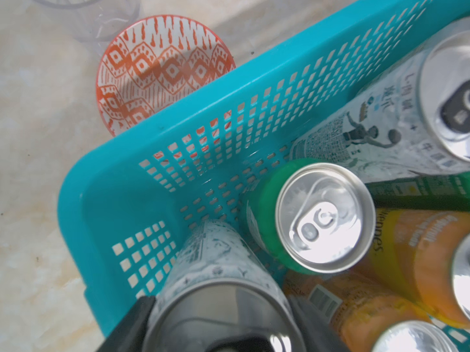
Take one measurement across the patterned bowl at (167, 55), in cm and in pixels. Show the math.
Actual size ≈ 10.5 cm
Edges: (96, 96), (211, 30)
Apparent size = √((211 − 96)² + (96 − 30)²) = 133 px
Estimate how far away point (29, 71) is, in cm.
22.3
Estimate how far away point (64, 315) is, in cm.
21.0
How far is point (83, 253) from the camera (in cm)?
11.8
